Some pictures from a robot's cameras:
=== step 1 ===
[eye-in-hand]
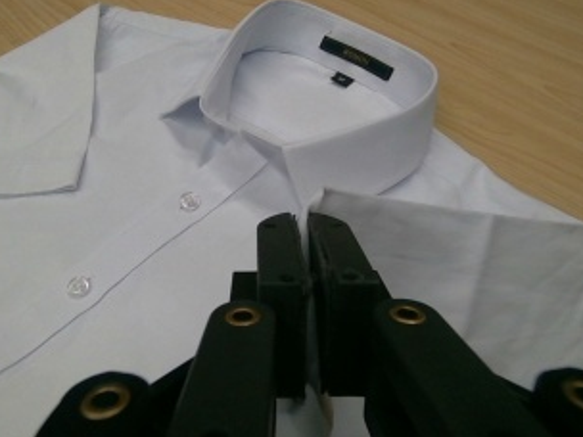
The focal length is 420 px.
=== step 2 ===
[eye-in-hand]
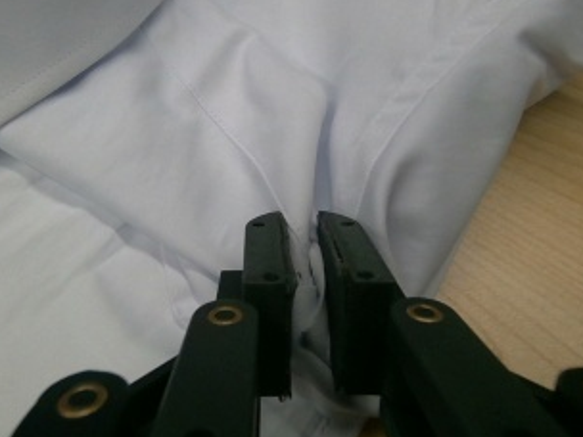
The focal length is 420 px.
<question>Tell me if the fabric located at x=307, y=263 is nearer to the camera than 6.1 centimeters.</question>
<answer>No</answer>
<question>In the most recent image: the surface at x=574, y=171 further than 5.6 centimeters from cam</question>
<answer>Yes</answer>
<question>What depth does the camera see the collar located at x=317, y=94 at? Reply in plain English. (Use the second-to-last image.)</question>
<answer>The collar located at x=317, y=94 lies at roughly 29.4 centimeters from the camera.</answer>
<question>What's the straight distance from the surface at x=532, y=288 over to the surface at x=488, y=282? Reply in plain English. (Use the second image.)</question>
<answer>The real-world distance between the surface at x=532, y=288 and the surface at x=488, y=282 is approximately 1.2 centimeters.</answer>
